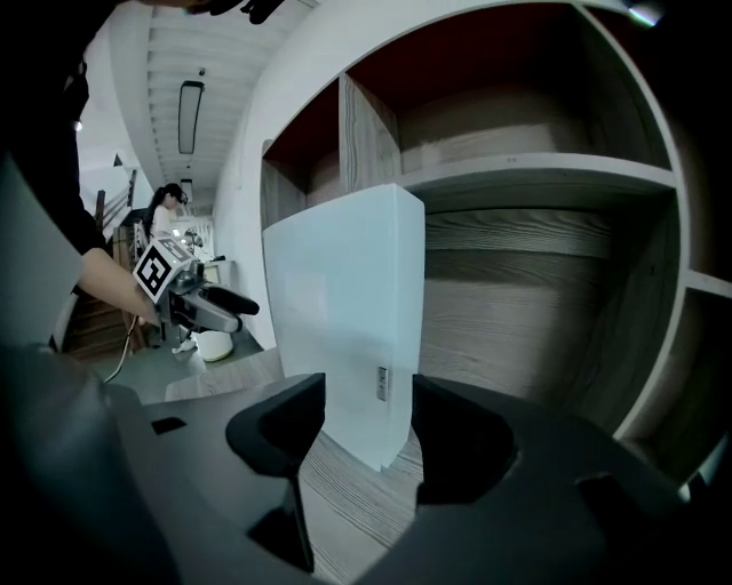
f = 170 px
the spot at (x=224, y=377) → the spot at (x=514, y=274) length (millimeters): 636
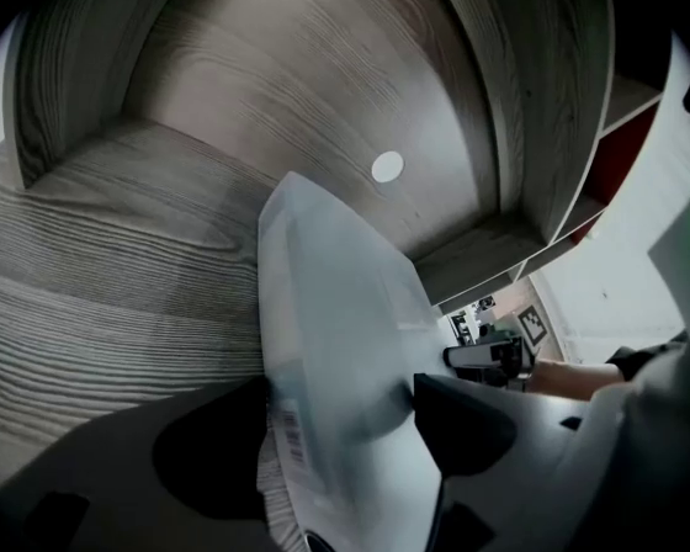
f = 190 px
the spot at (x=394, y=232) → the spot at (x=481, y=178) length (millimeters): 198
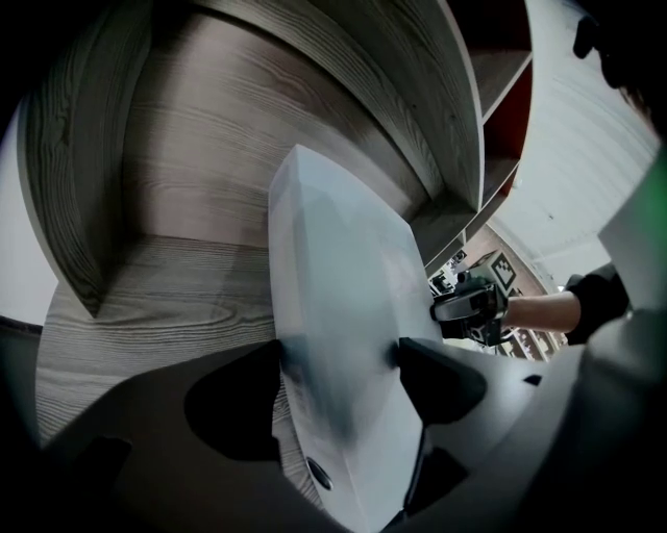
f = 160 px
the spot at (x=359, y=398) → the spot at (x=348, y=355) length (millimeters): 27
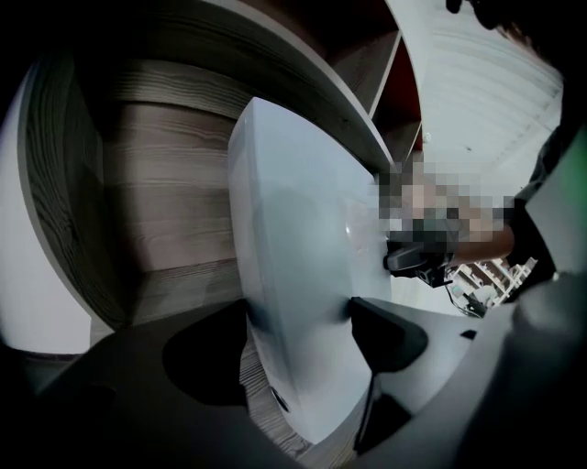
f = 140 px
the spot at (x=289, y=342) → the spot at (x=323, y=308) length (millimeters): 34
